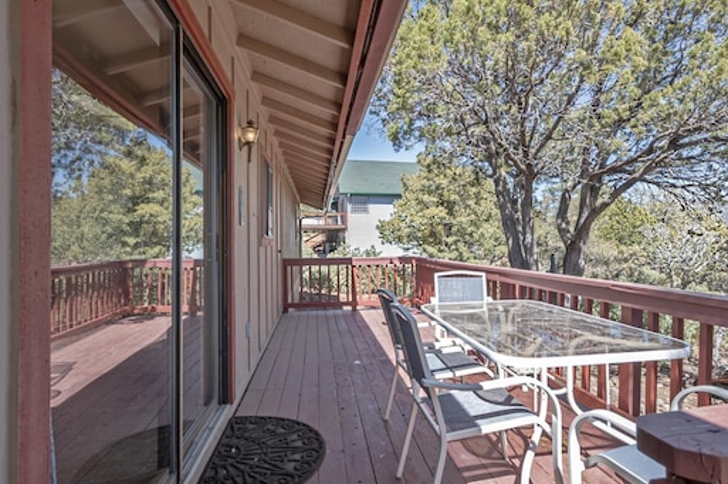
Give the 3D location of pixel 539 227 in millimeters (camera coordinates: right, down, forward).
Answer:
(6266, -510, 15116)

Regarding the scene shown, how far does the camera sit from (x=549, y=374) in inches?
132

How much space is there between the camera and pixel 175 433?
76.6 inches

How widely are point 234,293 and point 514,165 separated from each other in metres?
7.77

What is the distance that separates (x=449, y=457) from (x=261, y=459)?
3.25 ft

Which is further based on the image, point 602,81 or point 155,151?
point 602,81

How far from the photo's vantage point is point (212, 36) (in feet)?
7.99

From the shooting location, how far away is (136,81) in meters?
1.55

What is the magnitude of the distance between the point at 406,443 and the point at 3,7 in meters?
2.14

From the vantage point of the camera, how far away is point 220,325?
2784 millimetres

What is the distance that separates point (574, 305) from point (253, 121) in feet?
10.4

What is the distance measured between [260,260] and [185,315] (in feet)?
7.12

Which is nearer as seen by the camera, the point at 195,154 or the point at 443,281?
the point at 195,154

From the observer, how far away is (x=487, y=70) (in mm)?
8102

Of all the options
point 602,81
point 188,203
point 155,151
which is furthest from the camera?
point 602,81

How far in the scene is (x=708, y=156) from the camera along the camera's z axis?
7.71 m

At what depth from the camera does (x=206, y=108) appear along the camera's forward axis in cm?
259

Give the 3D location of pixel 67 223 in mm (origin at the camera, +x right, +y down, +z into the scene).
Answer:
(-745, -48, 1147)

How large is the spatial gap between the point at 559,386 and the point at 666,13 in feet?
26.9

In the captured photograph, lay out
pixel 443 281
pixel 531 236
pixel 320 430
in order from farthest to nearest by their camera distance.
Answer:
1. pixel 531 236
2. pixel 443 281
3. pixel 320 430

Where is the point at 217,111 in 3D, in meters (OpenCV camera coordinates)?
(-0.92, -0.83, 2.79)

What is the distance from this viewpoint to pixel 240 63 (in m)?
3.24

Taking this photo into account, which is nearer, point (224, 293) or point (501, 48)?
point (224, 293)
